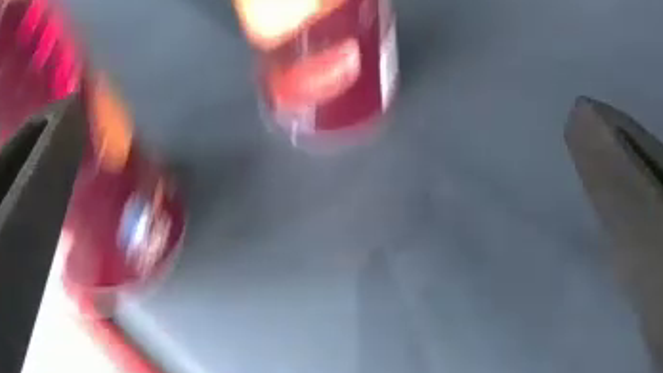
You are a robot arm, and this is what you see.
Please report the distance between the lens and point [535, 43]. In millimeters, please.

280 millimeters

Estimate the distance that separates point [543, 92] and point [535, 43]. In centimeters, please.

2.7 centimeters

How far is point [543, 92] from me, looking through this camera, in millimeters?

267 millimeters

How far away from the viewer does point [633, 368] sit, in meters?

0.213 meters

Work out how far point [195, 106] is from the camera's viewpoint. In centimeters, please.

27.2 centimeters

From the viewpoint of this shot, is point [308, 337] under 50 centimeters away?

Yes

